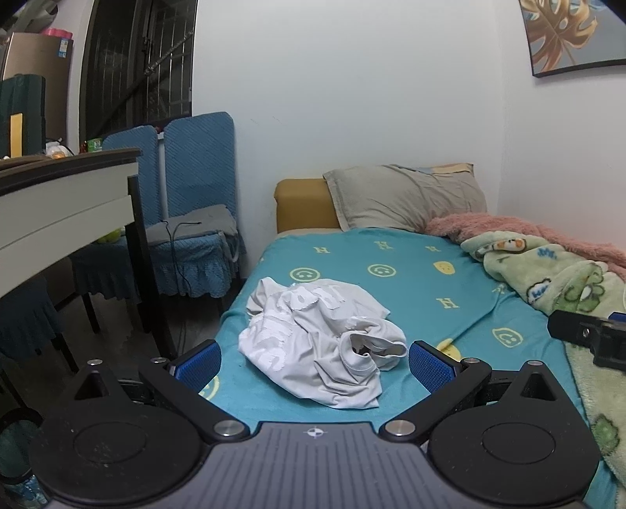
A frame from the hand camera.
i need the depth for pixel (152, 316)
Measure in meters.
About 0.813 meters.
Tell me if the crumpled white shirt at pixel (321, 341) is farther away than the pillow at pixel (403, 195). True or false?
false
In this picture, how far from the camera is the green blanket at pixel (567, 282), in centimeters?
About 47.7 centimeters.
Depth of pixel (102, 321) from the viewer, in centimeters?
The depth is 120.1 centimeters.
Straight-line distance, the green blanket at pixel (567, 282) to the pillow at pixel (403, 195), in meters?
Best guess: 0.709 meters.
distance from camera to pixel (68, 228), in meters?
The depth is 0.436 meters.
